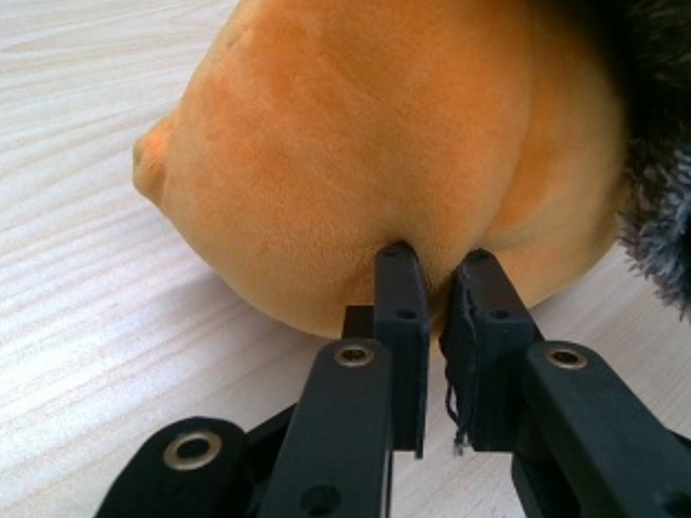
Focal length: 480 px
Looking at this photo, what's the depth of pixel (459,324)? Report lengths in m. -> 0.088m
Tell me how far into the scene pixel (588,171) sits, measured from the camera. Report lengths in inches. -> 4.6in
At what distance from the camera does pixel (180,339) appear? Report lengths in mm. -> 161mm
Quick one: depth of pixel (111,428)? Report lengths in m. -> 0.143m
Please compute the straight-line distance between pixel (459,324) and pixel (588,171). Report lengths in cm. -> 6.0cm
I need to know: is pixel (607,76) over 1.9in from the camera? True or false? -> True
